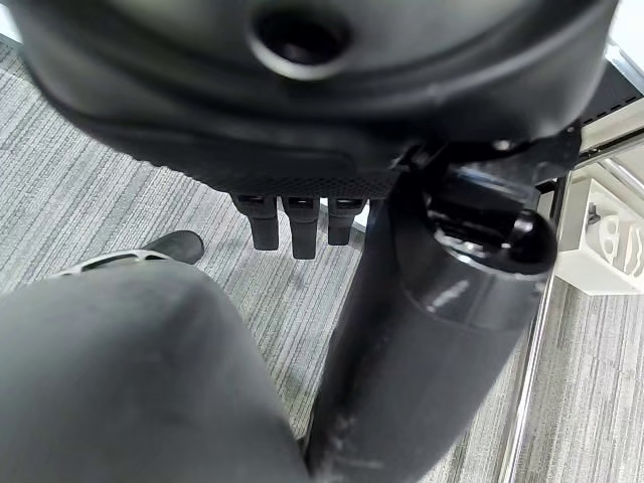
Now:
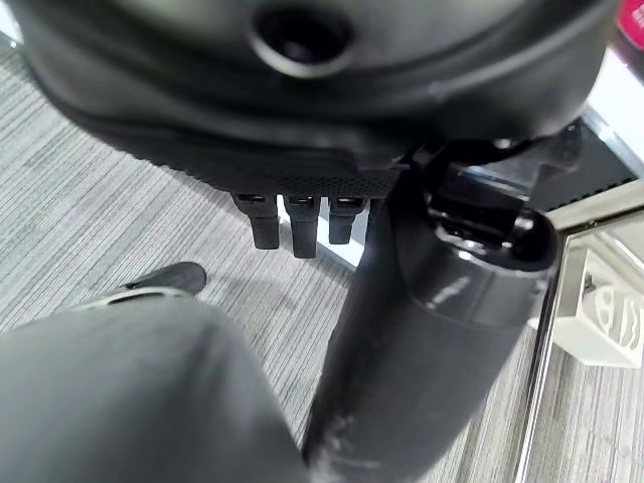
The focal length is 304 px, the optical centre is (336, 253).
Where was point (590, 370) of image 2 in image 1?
[594, 300]
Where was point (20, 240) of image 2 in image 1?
[13, 225]
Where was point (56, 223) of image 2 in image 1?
[45, 204]
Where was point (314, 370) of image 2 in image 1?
[321, 323]
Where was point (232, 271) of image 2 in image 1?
[229, 235]
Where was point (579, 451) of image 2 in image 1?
[583, 376]
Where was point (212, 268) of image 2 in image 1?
[208, 234]
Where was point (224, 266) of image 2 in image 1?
[220, 231]
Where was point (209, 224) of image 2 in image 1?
[198, 191]
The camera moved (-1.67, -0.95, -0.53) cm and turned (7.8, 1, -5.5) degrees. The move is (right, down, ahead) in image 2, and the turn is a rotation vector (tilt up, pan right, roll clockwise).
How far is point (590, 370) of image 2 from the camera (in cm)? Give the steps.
In image 1: (594, 300)
Lens distortion: small
Corrected for the turn = (594, 300) rotated by (-7.8, -1, 5.5) degrees = (586, 368)
Parallax in x = 586 - 590 = -4 px, too small to triangulate
Depth by eye ≈ 87.6 cm
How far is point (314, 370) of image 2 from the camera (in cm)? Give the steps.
In image 1: (321, 323)
Lens distortion: small
Corrected for the turn = (321, 323) rotated by (-7.8, -1, 5.5) degrees = (306, 366)
Parallax in x = 306 - 314 = -8 px, too small to triangulate
Depth by eye ≈ 61.8 cm
